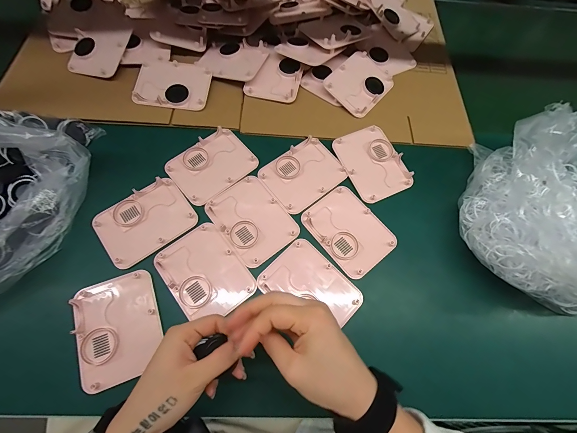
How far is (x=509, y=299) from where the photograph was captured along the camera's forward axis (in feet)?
1.299

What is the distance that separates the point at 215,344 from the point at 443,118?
1.724ft

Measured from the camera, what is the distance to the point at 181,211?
16.16 inches

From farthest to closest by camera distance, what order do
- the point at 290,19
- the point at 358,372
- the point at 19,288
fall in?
the point at 290,19
the point at 19,288
the point at 358,372

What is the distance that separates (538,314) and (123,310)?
1.885ft

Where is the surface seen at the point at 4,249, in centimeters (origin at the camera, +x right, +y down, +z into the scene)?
(-36.3, 4.3, 35.4)

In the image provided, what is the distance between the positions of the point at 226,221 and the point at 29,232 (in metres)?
0.266

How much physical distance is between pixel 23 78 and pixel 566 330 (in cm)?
94.9

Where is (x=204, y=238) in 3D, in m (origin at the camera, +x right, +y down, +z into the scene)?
(-0.122, 0.032, 0.400)

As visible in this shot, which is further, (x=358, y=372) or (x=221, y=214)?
(x=221, y=214)

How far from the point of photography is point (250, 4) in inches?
21.56

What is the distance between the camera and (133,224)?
0.404 meters

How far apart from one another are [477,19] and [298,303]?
3.292ft

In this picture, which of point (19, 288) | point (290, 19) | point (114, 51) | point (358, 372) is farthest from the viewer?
point (290, 19)

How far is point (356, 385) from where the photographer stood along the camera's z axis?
0.729ft

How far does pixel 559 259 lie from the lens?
30.7 centimetres

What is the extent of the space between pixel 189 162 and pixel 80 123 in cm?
18.8

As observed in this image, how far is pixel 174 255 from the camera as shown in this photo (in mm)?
389

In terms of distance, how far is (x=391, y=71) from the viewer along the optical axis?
0.541 metres

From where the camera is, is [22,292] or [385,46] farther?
[385,46]

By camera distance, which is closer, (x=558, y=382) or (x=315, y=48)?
(x=558, y=382)

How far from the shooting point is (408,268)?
0.407 m

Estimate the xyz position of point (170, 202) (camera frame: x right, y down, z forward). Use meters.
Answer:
(-0.178, -0.021, 0.418)
